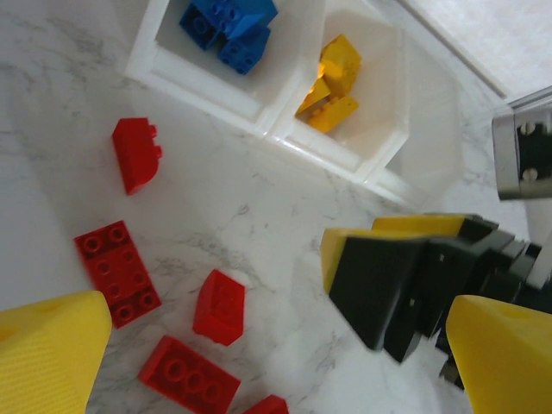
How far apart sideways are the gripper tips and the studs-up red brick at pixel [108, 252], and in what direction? Left 11.0 centimetres
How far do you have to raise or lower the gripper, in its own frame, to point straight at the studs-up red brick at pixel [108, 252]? Down 5.9 centimetres
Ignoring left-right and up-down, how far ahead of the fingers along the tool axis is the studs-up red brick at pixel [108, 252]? 10.2 centimetres
